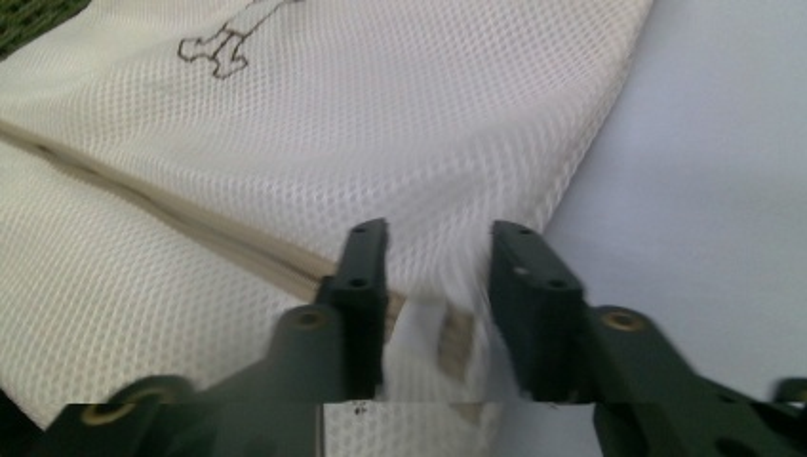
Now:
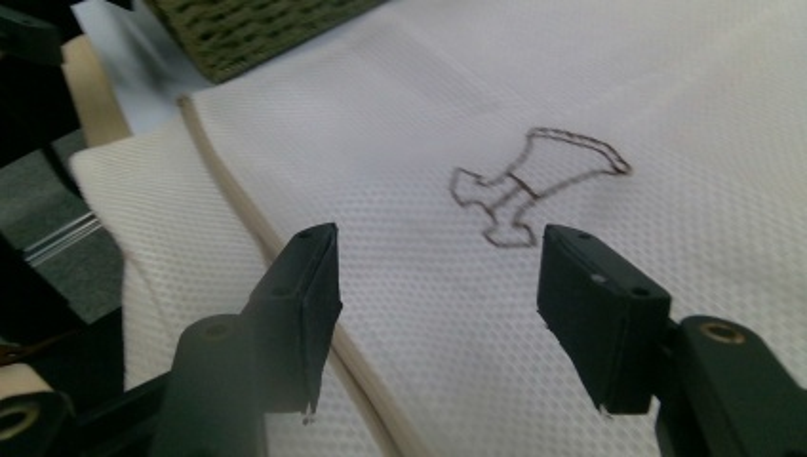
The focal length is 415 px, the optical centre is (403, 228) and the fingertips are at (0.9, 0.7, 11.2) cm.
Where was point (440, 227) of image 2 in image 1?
[176, 81]
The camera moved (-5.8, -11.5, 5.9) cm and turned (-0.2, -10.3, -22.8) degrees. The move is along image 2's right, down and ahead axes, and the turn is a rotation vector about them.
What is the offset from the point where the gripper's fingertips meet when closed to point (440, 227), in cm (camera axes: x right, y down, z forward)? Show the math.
Match in image 1: (176, 81)
Lens distortion: small
With the camera's turn undone = (176, 81) rotated by (0.2, 10.3, 22.8) degrees = (331, 31)
Disparity in y = 31 - 227 = -196 px
Pixels from centre = 31 - 228 = -197 px
Depth = (focal length * move down - pixels from centre * move ahead) / disparity = (415 * (-11.5) - (-197) * 5.9) / (-196) = (-4772.5 - (-1162.3)) / (-196) = -3610.2 / (-196) = 18.4 cm
Right of the camera = (x - centre x) * depth / focal length = (440 - 403) * 18.4 / 415 = 1.6 cm
Down from the camera = (y - centre y) * depth / focal length = (227 - 228) * 18.4 / 415 = 0.0 cm
From the fingertips = (right, down, depth) - fingertips = (1.6, 0.0, 18.4) - (0.9, 0.7, 11.2) = (0.7, -0.7, 7.2) cm
Between the fingers? no
